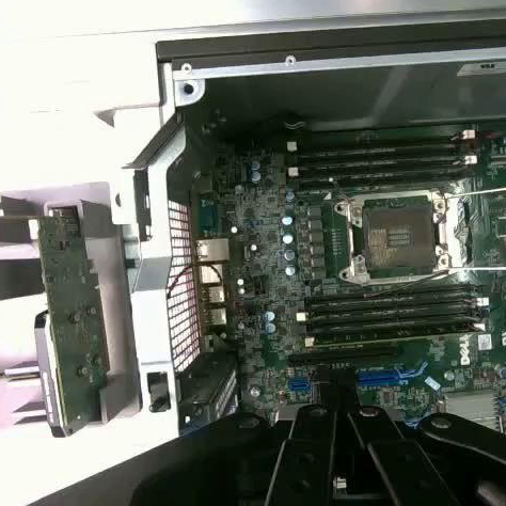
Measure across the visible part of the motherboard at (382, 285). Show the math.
Actual span ≈ 23.3 cm
Edge pixels: (376, 130), (387, 406)
Span in the image = sqrt((387 - 376)^2 + (406 - 130)^2) = 276 px
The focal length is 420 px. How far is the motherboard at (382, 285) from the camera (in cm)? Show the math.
Depth = focal length * actual span / span in the image = 420 * 23.3 / 276 = 35.5 cm
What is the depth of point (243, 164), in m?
0.350
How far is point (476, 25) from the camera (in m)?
0.202
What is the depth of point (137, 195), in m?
0.216
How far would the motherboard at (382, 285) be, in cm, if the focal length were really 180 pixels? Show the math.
Depth = focal length * actual span / span in the image = 180 * 23.3 / 276 = 15.2 cm
